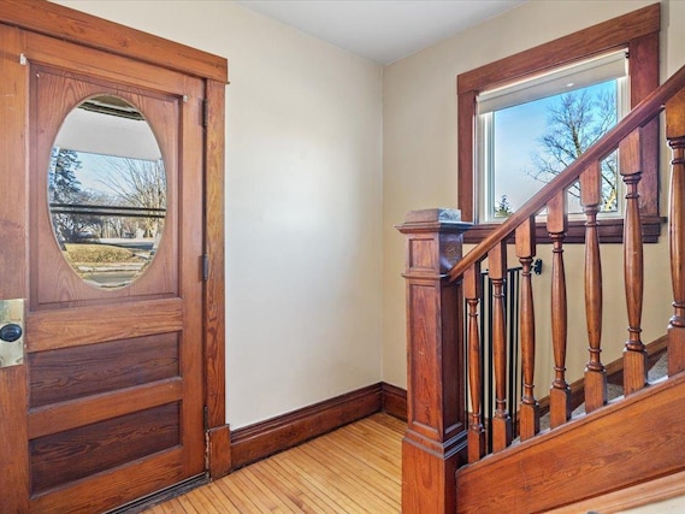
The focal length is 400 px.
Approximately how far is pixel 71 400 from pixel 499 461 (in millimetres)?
1800

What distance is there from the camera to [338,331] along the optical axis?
2.89 m

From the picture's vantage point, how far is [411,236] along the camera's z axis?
1.56 m

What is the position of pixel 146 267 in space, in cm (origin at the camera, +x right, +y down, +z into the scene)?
(-98, 5, 198)

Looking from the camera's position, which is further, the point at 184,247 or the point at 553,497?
the point at 184,247

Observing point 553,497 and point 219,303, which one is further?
point 219,303

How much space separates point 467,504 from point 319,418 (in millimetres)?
1373

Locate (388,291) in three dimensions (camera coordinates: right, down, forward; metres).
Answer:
(0.35, 0.27, 3.14)

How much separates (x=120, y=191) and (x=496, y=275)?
67.6 inches

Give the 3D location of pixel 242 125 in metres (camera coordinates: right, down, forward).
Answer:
(-0.58, -0.76, 2.32)

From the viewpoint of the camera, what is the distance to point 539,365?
236cm

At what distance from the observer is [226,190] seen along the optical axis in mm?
2258

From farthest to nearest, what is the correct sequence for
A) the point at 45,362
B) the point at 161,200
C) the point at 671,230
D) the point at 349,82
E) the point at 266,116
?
the point at 349,82 > the point at 266,116 > the point at 161,200 > the point at 45,362 > the point at 671,230

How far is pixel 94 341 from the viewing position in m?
1.82

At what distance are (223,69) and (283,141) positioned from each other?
0.53 meters

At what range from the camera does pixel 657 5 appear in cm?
192

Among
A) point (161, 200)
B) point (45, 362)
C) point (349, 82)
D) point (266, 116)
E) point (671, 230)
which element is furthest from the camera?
point (349, 82)

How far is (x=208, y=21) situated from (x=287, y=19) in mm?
515

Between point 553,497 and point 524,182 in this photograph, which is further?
point 524,182

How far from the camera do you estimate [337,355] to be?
2.88 meters

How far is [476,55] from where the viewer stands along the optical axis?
2.60 meters

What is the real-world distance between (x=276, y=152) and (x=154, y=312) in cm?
118

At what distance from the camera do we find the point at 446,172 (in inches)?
109
